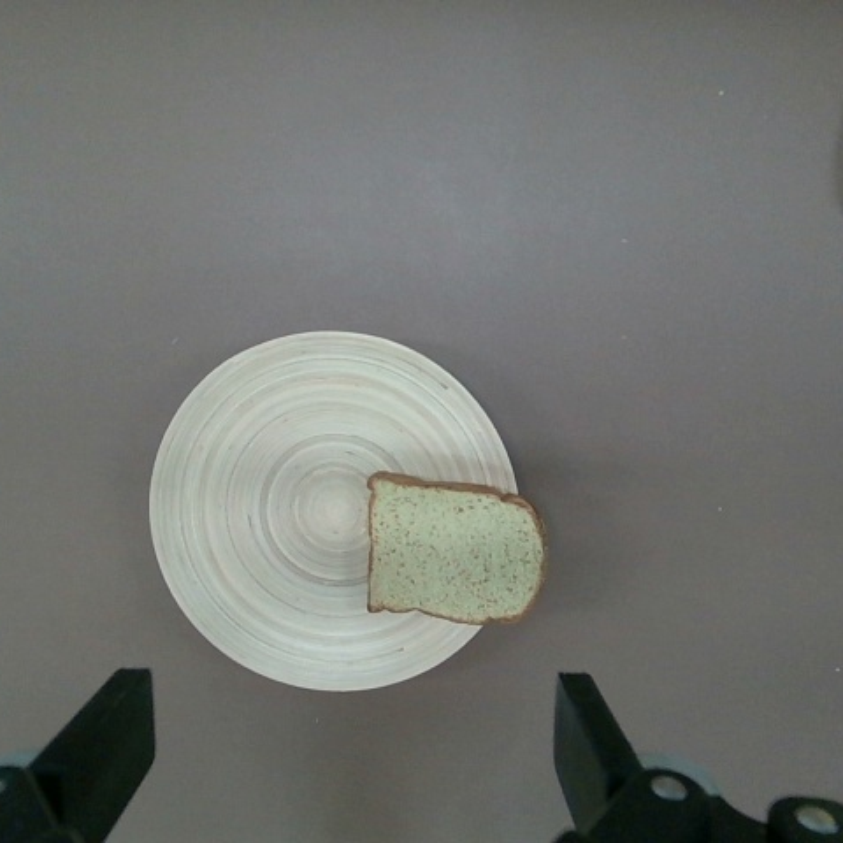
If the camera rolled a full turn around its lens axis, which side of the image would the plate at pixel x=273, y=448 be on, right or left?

left

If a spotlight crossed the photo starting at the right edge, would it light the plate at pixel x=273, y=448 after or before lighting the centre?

after

